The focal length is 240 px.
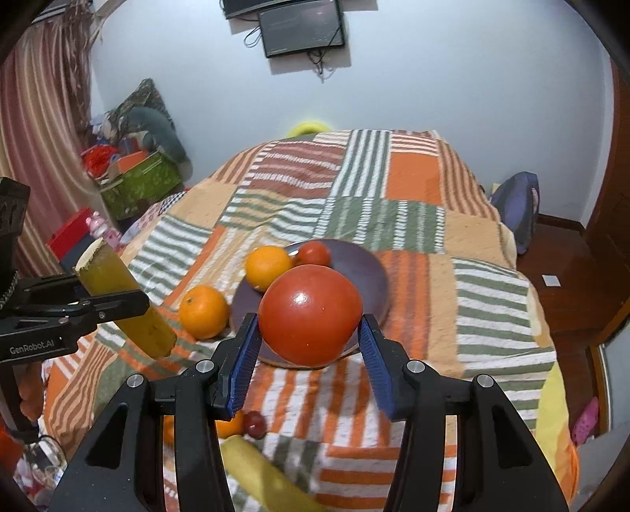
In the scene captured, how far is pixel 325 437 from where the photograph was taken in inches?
6.55

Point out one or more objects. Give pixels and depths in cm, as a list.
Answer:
- small tomato (313, 254): 29.4 cm
- purple plate (366, 276): 28.6 cm
- striped patchwork cloth (394, 221): 38.7 cm
- large red tomato (311, 313): 9.8 cm
- dark plum (255, 425): 17.2 cm
- loose orange (204, 311): 25.2 cm

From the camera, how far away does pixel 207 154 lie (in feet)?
4.578

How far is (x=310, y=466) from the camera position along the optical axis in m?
0.145

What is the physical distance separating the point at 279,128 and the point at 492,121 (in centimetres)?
119.1

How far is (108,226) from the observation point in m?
0.755

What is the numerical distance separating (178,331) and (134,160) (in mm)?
1401

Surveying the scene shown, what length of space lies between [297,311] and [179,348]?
0.791 feet

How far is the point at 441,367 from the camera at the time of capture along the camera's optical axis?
0.185m

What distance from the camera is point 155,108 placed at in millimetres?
1111

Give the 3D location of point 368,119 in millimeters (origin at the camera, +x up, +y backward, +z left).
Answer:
(727, -1071, -309)

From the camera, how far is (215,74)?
1.001 metres

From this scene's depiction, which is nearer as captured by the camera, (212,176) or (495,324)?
(495,324)

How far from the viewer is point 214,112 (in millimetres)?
1178

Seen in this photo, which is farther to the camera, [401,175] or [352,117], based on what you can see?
[352,117]

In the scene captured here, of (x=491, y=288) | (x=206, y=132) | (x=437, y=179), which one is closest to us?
(x=491, y=288)

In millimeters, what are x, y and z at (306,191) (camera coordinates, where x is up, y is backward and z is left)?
(142, -480, 3)

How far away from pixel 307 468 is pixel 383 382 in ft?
0.489
